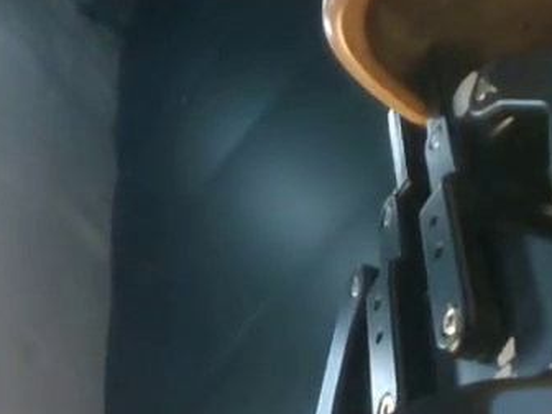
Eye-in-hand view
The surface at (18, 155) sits 3.14 m from the camera.
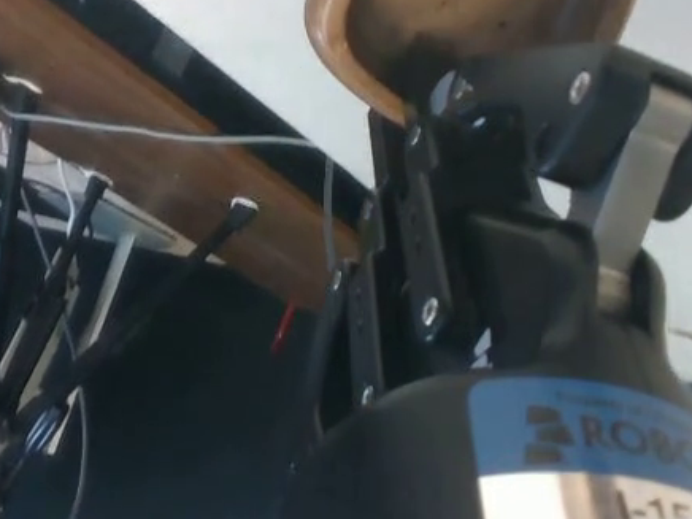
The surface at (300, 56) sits 0.56 m from the camera.
